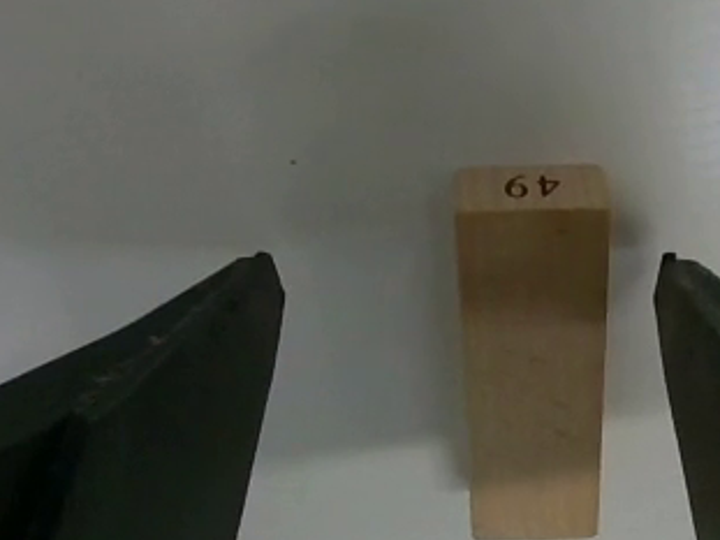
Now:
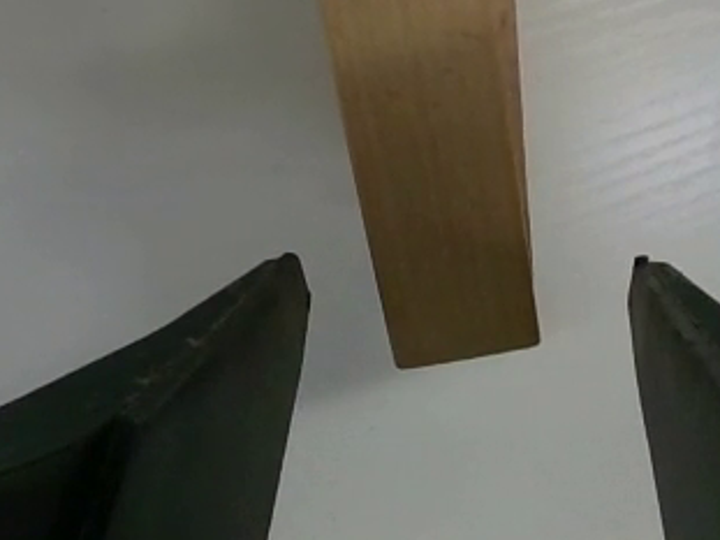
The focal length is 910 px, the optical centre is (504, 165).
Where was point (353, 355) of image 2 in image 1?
out of view
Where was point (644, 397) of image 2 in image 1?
on the gripper
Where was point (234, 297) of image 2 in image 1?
on the gripper
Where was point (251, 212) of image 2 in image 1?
out of view
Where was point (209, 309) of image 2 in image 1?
on the gripper
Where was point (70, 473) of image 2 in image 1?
on the gripper
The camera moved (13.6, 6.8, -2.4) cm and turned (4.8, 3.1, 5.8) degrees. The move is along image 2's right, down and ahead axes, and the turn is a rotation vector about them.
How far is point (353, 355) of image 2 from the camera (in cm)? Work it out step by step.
In image 1: out of view, so can't triangulate
Estimated depth: about 23.0 cm
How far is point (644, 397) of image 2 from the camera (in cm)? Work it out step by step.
In image 1: it moves with the camera, so can't triangulate
Estimated depth: about 13.2 cm
